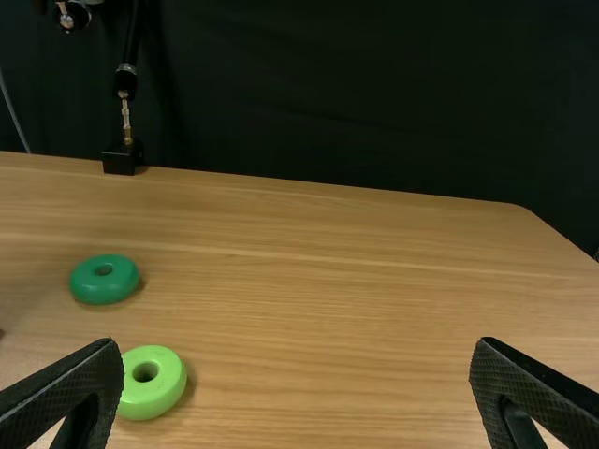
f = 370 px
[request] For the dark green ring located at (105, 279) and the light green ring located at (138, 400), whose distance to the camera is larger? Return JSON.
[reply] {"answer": "dark green ring"}
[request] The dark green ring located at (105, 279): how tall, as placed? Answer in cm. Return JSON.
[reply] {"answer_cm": 2.0}
